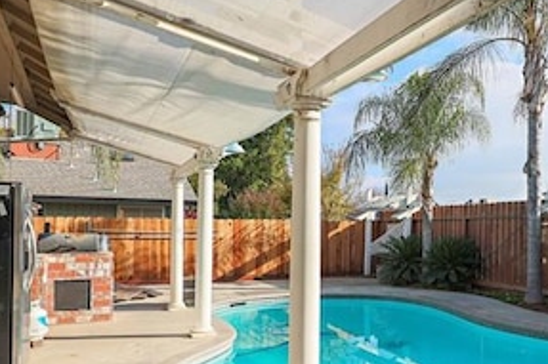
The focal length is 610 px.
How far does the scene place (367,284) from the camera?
582 inches

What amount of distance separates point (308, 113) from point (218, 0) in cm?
107

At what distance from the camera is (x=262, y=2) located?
323cm

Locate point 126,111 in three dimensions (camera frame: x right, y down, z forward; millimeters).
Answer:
(-1505, -735, 7180)

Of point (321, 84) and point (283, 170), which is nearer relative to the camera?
point (321, 84)

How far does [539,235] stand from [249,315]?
5852 mm

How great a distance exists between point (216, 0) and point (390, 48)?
92 centimetres

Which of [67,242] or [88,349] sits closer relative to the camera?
[88,349]

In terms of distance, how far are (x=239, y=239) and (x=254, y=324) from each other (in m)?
5.76

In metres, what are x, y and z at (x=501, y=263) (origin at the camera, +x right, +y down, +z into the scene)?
(5.09, 1.84, 13.00)

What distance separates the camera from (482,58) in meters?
11.9

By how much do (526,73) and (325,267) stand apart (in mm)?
8422

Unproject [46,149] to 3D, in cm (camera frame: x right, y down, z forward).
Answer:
(-742, -100, 2313)

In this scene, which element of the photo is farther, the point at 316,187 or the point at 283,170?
the point at 283,170

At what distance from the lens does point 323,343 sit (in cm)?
977

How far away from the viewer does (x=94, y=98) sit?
698 cm

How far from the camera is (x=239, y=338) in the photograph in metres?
9.79

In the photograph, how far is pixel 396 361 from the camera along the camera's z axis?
856 centimetres

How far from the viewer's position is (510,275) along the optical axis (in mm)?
12609

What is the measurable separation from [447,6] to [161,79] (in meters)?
3.23

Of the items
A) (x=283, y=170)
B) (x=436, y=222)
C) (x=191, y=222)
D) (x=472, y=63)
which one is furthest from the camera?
(x=283, y=170)

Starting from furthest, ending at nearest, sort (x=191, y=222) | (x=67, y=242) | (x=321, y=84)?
(x=191, y=222), (x=67, y=242), (x=321, y=84)

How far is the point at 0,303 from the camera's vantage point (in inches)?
227
